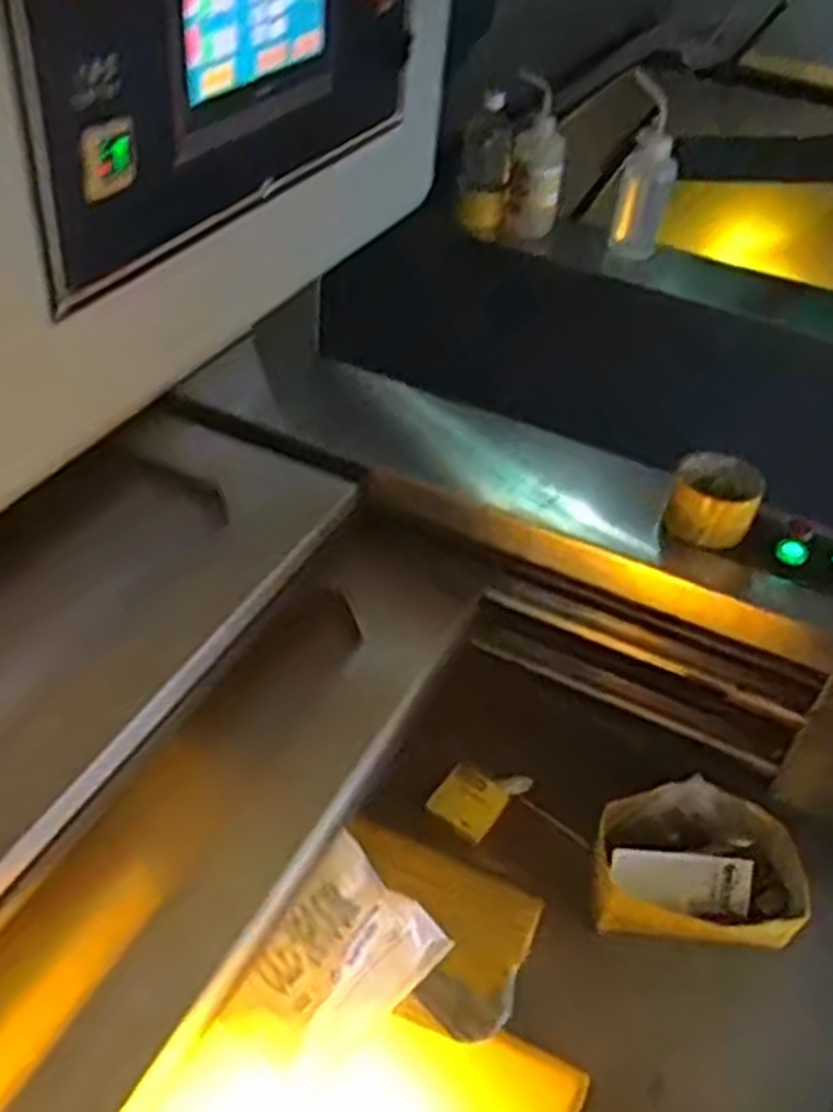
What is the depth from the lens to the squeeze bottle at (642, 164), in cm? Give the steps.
Edge pixels: (651, 75), (624, 259)
Real size across the line of sight ≈ 27.3 cm
Size in the image = sqrt((651 - 624)^2 + (259 - 75)^2) = 186 px
Focal length ≈ 960 px
Distance = focal length * real size / size in the image = 960 * 27.3 / 186 = 140.9 cm
